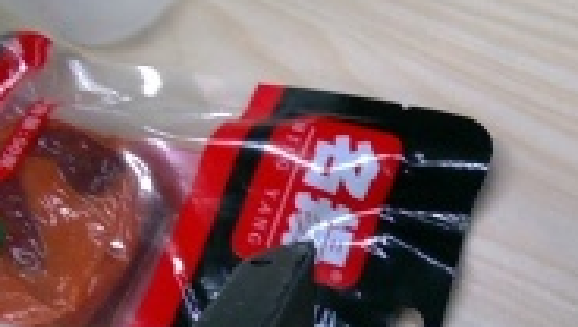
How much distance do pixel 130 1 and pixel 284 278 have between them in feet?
0.49

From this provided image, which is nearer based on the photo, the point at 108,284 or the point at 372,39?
the point at 108,284

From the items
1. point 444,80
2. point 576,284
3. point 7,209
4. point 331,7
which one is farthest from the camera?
point 331,7

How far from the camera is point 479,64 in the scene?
0.20m

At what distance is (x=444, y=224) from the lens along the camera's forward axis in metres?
0.16

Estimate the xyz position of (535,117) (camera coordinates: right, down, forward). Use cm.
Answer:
(6.8, -1.3, 18.3)

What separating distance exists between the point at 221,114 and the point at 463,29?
0.252 ft

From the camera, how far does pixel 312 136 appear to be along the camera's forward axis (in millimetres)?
171

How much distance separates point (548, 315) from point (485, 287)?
0.02 m

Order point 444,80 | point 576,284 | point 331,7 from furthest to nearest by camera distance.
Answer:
point 331,7 → point 444,80 → point 576,284

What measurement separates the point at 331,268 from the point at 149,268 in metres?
0.04

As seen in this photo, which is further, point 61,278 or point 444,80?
point 444,80

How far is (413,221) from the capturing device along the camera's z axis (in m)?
0.16

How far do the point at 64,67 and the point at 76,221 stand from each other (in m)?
0.08

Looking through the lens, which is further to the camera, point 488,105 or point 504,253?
point 488,105

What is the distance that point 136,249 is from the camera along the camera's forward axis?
0.552 ft

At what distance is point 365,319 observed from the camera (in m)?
0.15

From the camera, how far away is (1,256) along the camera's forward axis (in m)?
0.17

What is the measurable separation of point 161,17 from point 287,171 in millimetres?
97

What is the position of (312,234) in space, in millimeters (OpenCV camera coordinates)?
(6, 17, 161)

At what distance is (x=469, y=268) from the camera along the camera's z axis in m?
0.16

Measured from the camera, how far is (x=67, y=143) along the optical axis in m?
0.18

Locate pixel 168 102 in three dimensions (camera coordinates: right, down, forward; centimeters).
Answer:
(-3.5, -1.8, 21.8)
